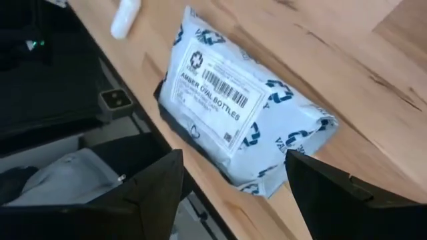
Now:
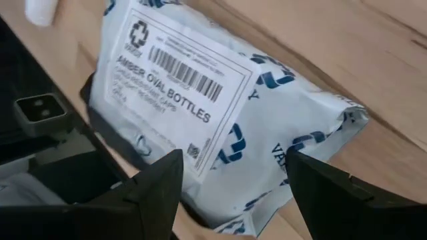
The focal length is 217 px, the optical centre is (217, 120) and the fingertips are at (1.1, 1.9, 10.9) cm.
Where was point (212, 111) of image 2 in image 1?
[241, 113]
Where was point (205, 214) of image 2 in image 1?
[232, 177]
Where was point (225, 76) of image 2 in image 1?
[250, 92]
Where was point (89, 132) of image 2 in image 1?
[147, 119]
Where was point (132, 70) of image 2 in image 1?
[190, 82]
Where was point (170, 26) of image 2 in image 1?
[217, 57]
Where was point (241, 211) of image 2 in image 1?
[256, 177]
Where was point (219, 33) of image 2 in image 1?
[247, 65]
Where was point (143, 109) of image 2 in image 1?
[196, 108]
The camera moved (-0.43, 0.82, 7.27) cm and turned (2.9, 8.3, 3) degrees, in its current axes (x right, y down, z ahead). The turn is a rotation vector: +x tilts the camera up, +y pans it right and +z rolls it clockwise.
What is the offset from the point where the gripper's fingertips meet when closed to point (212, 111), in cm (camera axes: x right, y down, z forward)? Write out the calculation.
Same point in image 1: (241, 113)
Lens distortion: small
Corrected for the turn = (241, 113) rotated by (-2.9, -8.3, -3) degrees = (209, 124)
Disparity in y = 124 − 111 = 13 px
Pixels from centre = 124 − 120 = 4 px
Depth = (focal length × move down − pixels from centre × move ahead) / disparity = (217 × 0.82 − 4 × 7.27) / 13 = (177.94 − 29.08) / 13 = 148.86 / 13 = 11.5 cm
Right of the camera = (x − centre x) × depth / focal length = (212 − 217) × 11.5 / 217 = -0.3 cm
Down from the camera = (y − centre y) × depth / focal length = (111 − 120) × 11.5 / 217 = -0.5 cm
From the fingertips = (right, down, depth) − fingertips = (-0.3, -0.5, 11.5) − (1.1, 1.9, 10.9) = (-1.4, -2.4, 0.6) cm
Between the fingers? no
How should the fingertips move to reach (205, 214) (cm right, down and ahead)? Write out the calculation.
Same point in image 1: (232, 177)
Lens distortion: small
Corrected for the turn = (232, 177) rotated by (-2.9, -8.3, -3) degrees = (204, 189)
Disparity in y = 189 − 214 = -25 px
Pixels from centre = 189 − 120 = 69 px
Depth = (focal length × move down − pixels from centre × move ahead) / disparity = (217 × 0.82 − 69 × 7.27) / (-25) = (177.94 − 501.63) / (-25) = -323.69 / (-25) = 12.9 cm
Right of the camera = (x − centre x) × depth / focal length = (205 − 217) × 12.9 / 217 = -0.7 cm
Down from the camera = (y − centre y) × depth / focal length = (214 − 120) × 12.9 / 217 = 5.6 cm
From the fingertips = (right, down, depth) − fingertips = (-0.7, 5.6, 12.9) − (1.1, 1.9, 10.9) = (-1.8, 3.7, 2.0) cm
Between the fingers? no
